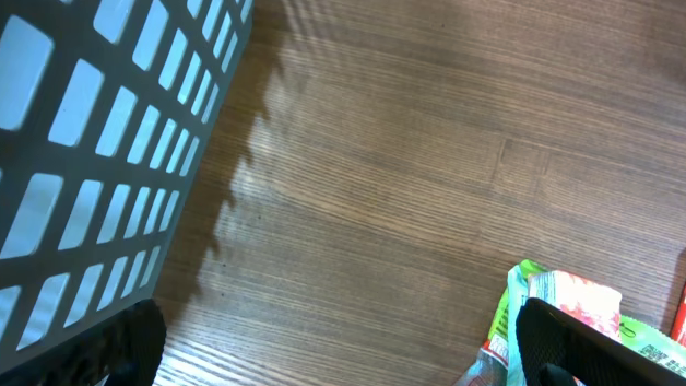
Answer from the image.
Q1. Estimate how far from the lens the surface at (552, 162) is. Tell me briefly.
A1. Looks like 0.280 meters.

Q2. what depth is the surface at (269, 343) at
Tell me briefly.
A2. Its depth is about 0.267 meters.

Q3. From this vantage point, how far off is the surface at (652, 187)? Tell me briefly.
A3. 0.279 meters from the camera.

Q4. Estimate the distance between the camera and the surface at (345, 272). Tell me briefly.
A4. The camera is 0.271 meters from the surface at (345, 272).

